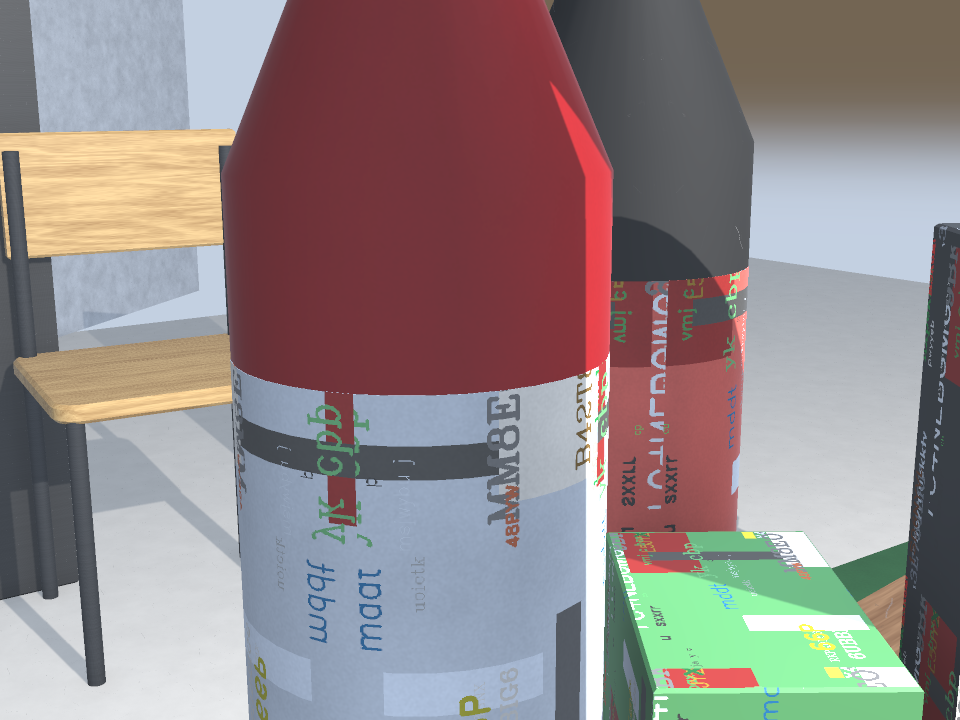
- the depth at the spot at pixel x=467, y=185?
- 19.5 centimetres
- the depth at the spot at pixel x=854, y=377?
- 384.3 centimetres
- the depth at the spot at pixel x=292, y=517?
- 21.4 centimetres
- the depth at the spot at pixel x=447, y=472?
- 20.5 centimetres
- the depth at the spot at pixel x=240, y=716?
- 176.7 centimetres
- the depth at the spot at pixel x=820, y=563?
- 30.6 centimetres
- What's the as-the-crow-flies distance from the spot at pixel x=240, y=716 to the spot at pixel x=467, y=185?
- 170.9 centimetres
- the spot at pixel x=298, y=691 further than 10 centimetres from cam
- yes
